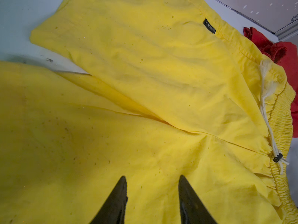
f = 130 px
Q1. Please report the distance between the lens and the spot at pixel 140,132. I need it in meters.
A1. About 0.169 m

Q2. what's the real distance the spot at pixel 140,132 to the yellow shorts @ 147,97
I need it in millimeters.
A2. About 47 mm

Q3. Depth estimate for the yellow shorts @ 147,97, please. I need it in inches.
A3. About 7.1 in

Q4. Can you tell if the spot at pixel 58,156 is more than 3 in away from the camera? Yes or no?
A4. Yes

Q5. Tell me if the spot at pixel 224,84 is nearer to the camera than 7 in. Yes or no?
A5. No

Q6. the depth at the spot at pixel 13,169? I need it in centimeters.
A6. About 12.1 cm

